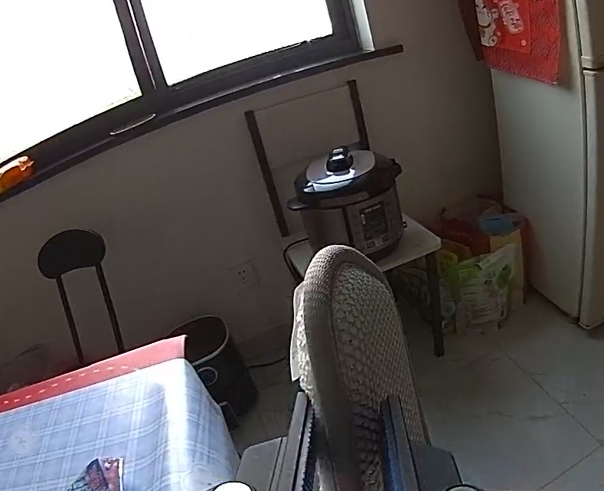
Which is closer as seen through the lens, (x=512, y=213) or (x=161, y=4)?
(x=161, y=4)

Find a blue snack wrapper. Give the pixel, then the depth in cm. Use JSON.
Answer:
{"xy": [97, 489], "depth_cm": 41.4}

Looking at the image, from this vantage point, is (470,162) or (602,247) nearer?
(602,247)

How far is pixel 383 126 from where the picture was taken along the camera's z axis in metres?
1.521

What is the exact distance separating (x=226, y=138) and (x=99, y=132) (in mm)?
418

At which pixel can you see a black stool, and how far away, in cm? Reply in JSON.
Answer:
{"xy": [73, 256], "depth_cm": 119.8}

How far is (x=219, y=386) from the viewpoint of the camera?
4.600 feet

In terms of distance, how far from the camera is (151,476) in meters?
0.430

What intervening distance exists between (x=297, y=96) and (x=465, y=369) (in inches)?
39.39

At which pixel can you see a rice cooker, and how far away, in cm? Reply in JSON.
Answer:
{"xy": [348, 194], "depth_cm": 115.4}

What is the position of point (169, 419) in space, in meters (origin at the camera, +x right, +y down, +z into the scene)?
(-0.156, 0.196, 0.502)

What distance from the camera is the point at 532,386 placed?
4.066ft

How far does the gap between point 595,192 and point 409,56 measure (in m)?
0.740

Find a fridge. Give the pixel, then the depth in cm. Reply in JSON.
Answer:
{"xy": [601, 122], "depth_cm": 100.6}

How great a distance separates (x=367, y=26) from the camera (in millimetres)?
1406

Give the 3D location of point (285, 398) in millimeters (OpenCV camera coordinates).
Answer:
(-60, 499, 1490)

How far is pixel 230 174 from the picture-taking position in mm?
1451

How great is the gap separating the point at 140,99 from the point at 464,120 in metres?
1.103

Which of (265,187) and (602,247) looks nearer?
(602,247)

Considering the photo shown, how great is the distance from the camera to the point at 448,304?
4.830 ft

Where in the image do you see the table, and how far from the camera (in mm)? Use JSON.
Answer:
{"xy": [4, 466], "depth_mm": 507}

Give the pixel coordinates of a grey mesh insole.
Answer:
(364,328)

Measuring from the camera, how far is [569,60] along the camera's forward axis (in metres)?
1.016
